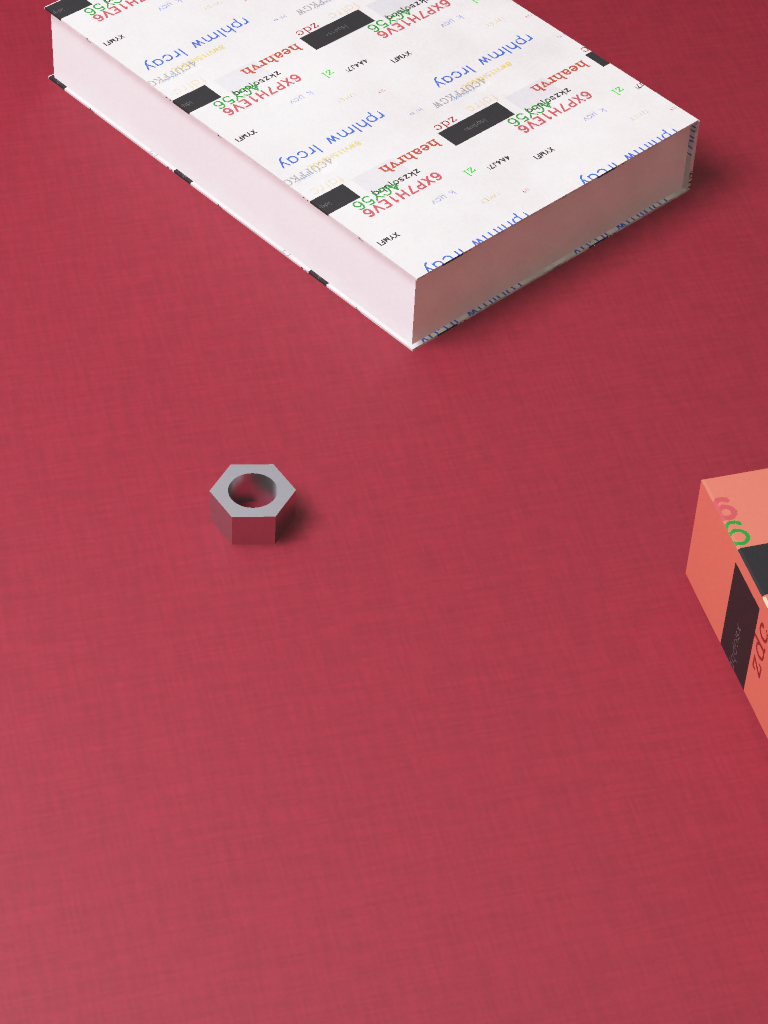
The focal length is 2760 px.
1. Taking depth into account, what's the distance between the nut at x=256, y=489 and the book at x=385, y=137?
The direct distance between the nut at x=256, y=489 and the book at x=385, y=137 works out to 172 mm.
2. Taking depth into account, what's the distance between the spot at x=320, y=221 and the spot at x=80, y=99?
The direct distance between the spot at x=320, y=221 and the spot at x=80, y=99 works out to 147 mm.
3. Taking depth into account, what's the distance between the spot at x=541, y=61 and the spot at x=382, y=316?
The direct distance between the spot at x=541, y=61 and the spot at x=382, y=316 works out to 139 mm.
